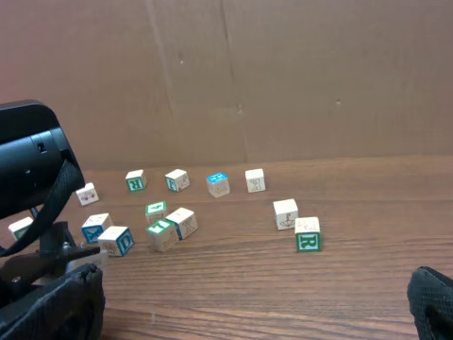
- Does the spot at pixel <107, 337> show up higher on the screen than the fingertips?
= No
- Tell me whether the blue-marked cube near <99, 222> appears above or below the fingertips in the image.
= Above
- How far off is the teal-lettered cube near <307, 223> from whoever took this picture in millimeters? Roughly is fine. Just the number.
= 386
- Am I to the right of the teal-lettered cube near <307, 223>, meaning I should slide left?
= No
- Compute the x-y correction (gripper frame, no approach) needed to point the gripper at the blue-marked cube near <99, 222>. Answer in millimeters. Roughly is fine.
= 247 to the left, 191 down
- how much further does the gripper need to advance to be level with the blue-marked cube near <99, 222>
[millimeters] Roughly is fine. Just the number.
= 307
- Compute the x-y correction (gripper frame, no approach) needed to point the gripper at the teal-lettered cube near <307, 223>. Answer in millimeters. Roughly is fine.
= 53 to the right, 152 down
